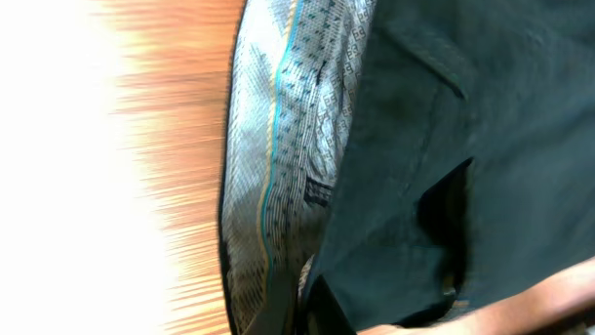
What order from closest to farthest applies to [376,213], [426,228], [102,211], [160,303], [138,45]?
[138,45]
[102,211]
[160,303]
[376,213]
[426,228]

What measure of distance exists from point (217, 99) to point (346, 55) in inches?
2.78

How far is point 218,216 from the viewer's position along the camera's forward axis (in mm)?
172

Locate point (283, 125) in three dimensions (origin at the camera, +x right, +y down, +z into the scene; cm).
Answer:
(-0.7, -2.1, 16.3)

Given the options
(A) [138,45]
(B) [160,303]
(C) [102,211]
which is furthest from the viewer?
(B) [160,303]

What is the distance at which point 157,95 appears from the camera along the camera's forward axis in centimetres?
13.6

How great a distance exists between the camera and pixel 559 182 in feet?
0.94

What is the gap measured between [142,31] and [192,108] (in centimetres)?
3.5

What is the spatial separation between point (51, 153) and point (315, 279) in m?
0.12

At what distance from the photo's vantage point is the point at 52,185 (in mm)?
137

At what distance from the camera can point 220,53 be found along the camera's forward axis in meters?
0.14

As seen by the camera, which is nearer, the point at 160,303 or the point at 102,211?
the point at 102,211

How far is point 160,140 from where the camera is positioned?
0.473ft

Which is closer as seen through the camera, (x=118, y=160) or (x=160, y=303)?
(x=118, y=160)

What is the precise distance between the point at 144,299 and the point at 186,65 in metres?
0.13

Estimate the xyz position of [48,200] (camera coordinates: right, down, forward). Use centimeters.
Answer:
(-10.9, 1.5, 13.9)

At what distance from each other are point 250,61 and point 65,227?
114 millimetres

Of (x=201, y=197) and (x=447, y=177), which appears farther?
(x=447, y=177)

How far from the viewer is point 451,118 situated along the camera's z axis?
0.694ft

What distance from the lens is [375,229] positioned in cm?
22.1

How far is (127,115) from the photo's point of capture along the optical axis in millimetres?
135

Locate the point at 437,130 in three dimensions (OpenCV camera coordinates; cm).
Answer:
(9.4, -2.5, 21.1)

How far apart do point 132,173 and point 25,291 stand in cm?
8.0
